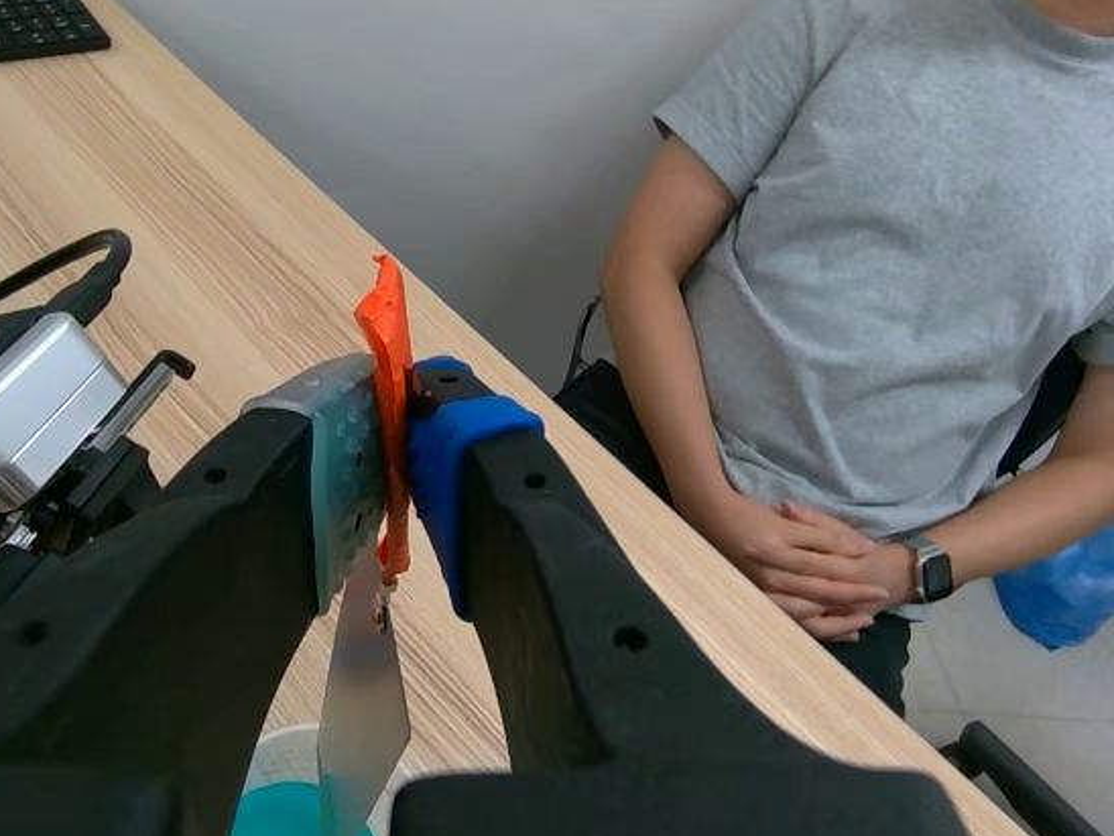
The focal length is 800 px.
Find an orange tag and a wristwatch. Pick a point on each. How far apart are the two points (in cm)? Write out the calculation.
Orange tag: pixel (389, 338), depth ≈ 11.8 cm
Wristwatch: pixel (936, 582), depth ≈ 71.6 cm
Offset in the image plane ≈ 47.5 cm
Depth offset = 71.6 − 11.8 = 59.8 cm
Distance = √(offset in the image plane² + depth offset²) = √(47.5² + 59.8²) = 76.4 cm
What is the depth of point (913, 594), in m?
0.716
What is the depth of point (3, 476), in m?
0.165
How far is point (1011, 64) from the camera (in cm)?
67.6
